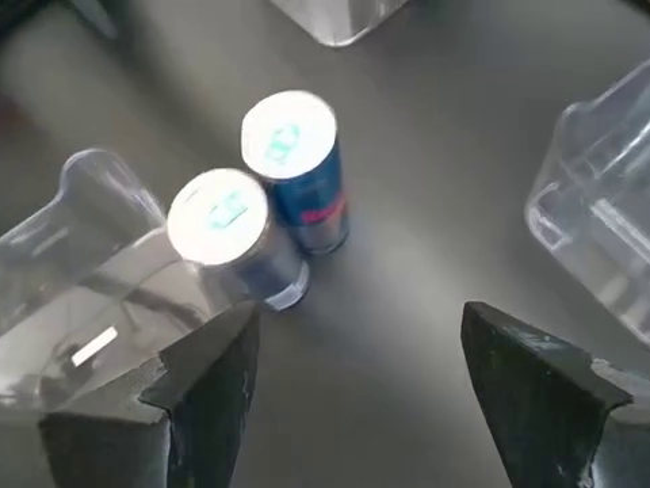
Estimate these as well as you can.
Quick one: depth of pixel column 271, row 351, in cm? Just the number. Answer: 33.7
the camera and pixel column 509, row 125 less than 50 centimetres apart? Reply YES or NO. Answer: YES
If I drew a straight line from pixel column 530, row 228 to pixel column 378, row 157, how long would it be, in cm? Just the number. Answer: 13.3
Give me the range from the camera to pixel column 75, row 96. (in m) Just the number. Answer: 0.449
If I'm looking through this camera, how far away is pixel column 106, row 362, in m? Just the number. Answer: 0.350
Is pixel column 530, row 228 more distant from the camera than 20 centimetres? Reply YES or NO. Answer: YES
